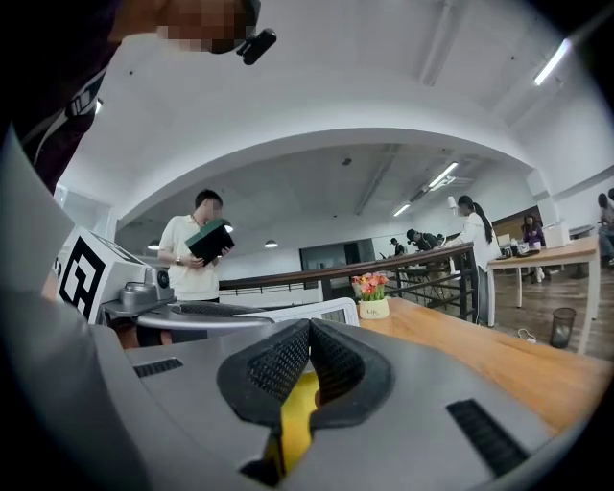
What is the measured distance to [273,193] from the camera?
4210 mm

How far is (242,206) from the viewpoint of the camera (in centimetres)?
458.8

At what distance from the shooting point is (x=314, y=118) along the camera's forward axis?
3.848 feet

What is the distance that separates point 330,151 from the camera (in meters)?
2.91

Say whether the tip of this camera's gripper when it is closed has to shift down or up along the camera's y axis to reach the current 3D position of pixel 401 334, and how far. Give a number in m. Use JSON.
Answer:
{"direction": "down", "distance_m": 0.229}

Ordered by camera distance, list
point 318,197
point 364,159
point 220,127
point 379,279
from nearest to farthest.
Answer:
point 379,279 < point 220,127 < point 364,159 < point 318,197

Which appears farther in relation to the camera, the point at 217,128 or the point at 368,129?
the point at 217,128

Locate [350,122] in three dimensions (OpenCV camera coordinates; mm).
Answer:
(399, -1191, 1125)

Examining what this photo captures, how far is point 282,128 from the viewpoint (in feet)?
3.88

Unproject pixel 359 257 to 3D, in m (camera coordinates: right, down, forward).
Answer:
(2.233, 0.537, 6.281)

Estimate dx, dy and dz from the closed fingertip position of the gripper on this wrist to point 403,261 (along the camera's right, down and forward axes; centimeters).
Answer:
(66.4, 5.8, 80.3)

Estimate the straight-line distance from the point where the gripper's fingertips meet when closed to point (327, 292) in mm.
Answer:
929

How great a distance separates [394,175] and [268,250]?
18.099 ft

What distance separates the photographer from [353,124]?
3.671 ft

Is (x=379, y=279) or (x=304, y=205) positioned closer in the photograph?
(x=379, y=279)

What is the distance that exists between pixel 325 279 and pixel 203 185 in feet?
13.33

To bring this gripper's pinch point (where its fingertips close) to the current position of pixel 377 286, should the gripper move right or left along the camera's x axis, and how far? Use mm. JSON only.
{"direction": "right", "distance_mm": 282}

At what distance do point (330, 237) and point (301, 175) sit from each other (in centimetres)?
315.9

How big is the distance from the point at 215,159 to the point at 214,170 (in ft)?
0.55

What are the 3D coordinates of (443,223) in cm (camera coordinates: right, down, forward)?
(486.1, -78.3, 411.6)

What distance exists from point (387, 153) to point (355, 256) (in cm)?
434.4

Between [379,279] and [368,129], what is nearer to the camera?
[379,279]

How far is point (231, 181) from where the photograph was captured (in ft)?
11.04

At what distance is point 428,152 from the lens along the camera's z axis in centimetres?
274.4

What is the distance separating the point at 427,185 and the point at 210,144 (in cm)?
523.5

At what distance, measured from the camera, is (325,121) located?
115.3 centimetres

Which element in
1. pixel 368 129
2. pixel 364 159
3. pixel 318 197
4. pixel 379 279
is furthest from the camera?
pixel 318 197
